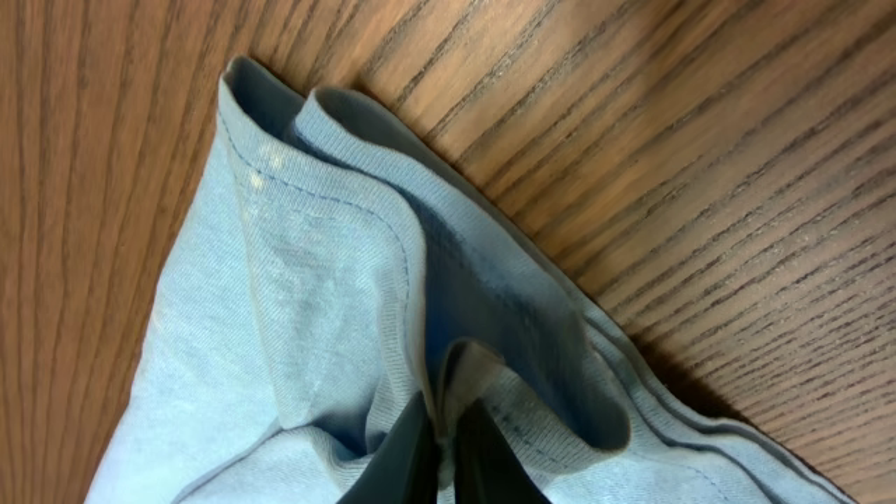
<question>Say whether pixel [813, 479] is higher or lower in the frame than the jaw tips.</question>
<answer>lower</answer>
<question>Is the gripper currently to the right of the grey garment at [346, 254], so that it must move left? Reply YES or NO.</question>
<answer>YES</answer>
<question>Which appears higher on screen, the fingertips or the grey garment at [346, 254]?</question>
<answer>the grey garment at [346, 254]</answer>
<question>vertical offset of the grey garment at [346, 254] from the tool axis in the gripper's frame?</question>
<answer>up 2.5 centimeters</answer>
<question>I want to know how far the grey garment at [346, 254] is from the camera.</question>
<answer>roughly 11.0 centimeters</answer>
